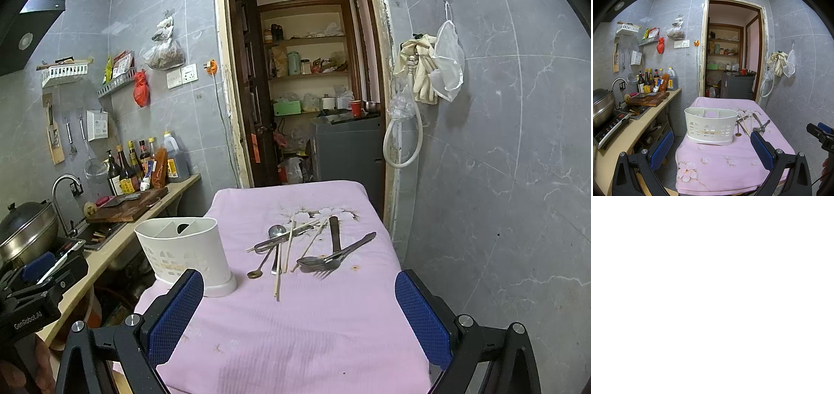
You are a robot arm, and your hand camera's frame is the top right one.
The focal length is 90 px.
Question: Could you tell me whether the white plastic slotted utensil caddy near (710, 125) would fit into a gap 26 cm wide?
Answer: Yes.

